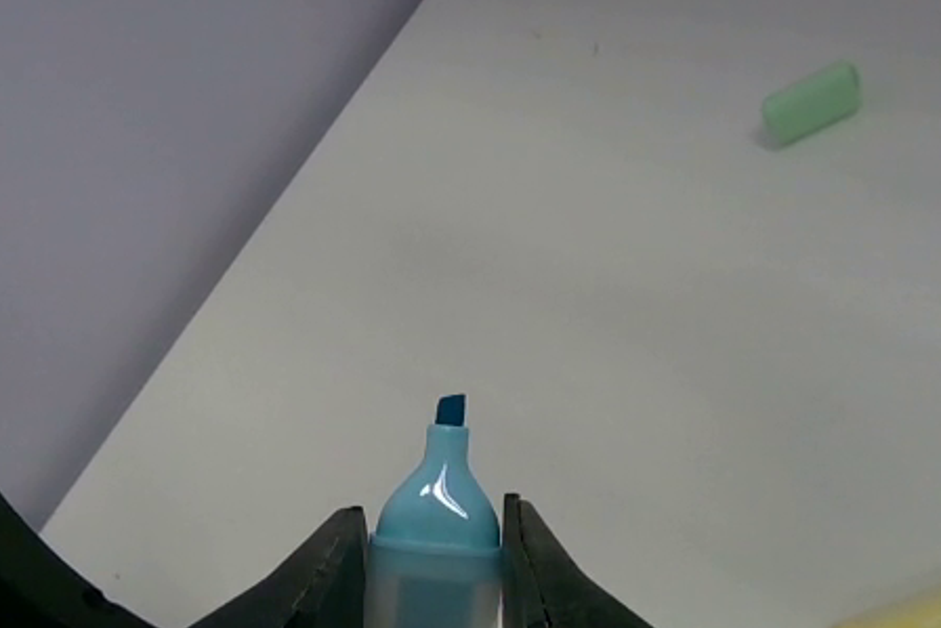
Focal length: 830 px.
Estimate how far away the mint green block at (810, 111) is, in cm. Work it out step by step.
True size ≈ 2.5 cm
Edge pixels: (796, 83), (821, 132)
Size in the image = √((821 - 796)² + (132 - 83)²) = 55 px
Depth = focal length × true size / size in the image = 830 × 2.5 / 55 = 37.7 cm
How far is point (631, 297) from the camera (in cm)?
40.2
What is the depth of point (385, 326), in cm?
48.3
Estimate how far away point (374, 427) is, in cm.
45.4
